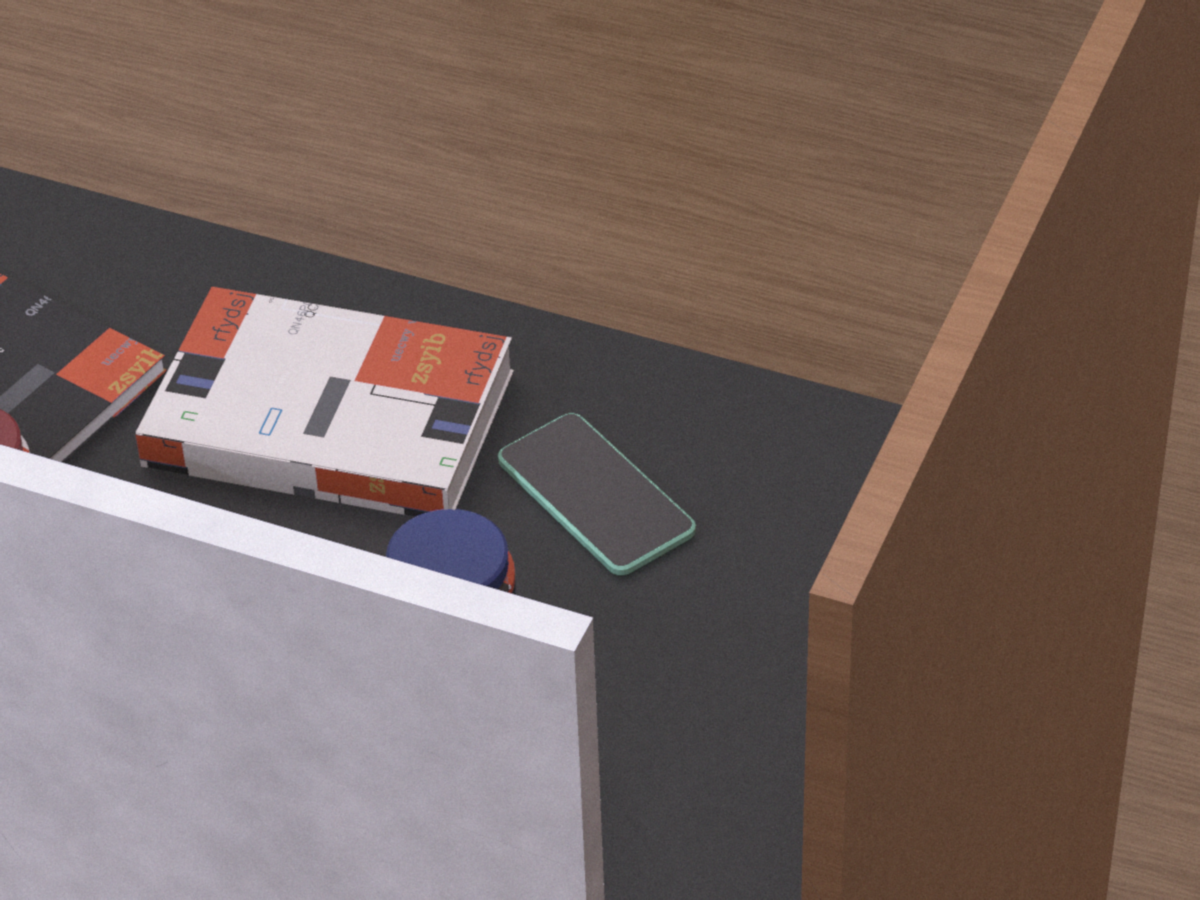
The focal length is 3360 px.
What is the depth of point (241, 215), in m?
3.75
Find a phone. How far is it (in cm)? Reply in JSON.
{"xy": [596, 494], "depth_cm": 226.6}
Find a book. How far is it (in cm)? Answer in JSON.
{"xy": [326, 403], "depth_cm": 230.1}
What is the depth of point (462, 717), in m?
1.46
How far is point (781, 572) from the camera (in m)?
2.22
